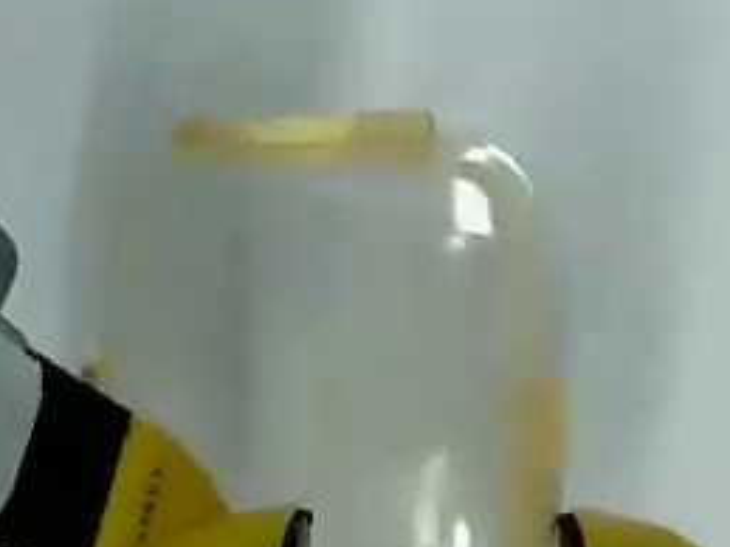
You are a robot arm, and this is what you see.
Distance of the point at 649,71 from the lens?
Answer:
0.179 meters.
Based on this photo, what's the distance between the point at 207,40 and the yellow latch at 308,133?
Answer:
0.059 meters.
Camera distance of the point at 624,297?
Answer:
0.181 meters.
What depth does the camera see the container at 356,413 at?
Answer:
0.199 meters.
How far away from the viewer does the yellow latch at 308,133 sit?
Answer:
0.203 meters.
